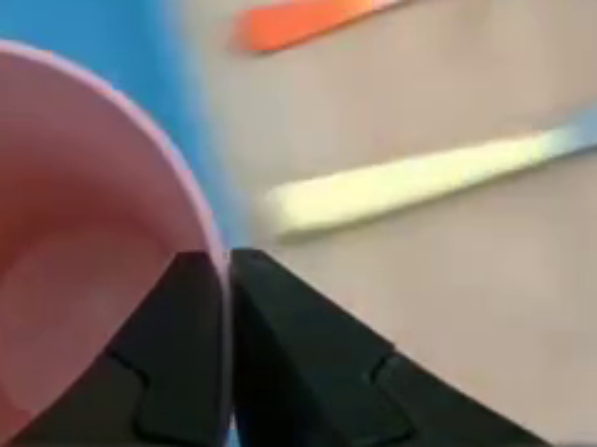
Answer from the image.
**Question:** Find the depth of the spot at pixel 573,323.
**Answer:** 31.2 cm

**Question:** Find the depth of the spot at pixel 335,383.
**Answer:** 7.2 cm

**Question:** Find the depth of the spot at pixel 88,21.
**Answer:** 32.6 cm

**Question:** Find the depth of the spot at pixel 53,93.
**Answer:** 11.3 cm

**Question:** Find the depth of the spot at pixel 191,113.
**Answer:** 30.5 cm

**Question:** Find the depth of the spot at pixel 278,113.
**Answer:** 32.4 cm

